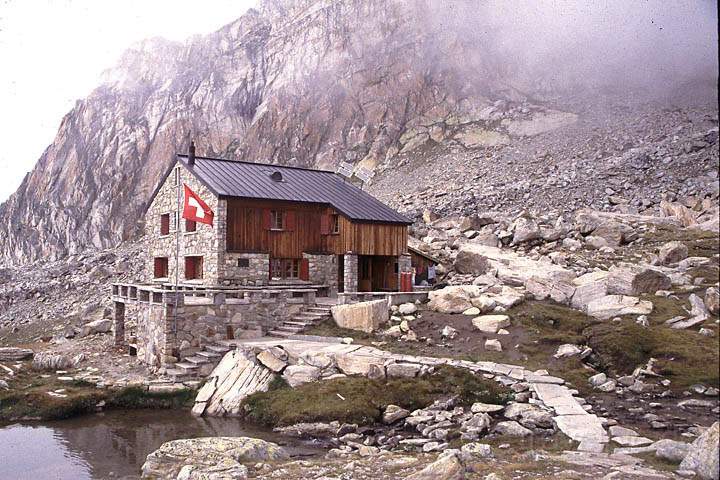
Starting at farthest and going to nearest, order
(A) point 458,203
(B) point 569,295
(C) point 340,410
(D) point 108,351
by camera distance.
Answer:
(A) point 458,203
(D) point 108,351
(B) point 569,295
(C) point 340,410

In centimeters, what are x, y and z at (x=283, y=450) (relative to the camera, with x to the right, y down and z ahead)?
(-201, 552, 1582)

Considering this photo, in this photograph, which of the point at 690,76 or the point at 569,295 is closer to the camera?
the point at 569,295

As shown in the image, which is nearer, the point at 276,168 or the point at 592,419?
the point at 592,419

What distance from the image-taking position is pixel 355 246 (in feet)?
119

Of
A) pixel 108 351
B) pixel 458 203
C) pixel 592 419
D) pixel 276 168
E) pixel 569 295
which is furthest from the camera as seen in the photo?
pixel 458 203

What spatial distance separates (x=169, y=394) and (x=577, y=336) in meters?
15.4

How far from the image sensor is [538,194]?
58.2 meters

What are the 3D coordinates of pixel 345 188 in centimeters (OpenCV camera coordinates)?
(-100, -355, 4156)

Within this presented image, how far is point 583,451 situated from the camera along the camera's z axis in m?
13.6

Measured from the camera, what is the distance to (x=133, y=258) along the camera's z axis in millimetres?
71750

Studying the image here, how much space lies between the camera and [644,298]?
23391 mm

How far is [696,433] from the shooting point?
45.4 feet

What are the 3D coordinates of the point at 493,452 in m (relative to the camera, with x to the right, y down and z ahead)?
(3.12, 4.96, 14.09)

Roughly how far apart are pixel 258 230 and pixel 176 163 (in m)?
7.50

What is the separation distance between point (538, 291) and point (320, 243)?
14778 millimetres

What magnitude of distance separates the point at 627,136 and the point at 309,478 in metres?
65.3

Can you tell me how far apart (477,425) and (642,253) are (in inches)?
879

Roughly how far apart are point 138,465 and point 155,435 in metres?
2.86

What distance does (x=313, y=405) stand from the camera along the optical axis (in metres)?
19.4

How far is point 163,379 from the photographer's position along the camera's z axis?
24234mm

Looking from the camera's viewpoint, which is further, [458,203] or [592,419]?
[458,203]

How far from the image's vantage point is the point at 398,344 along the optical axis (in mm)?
23938
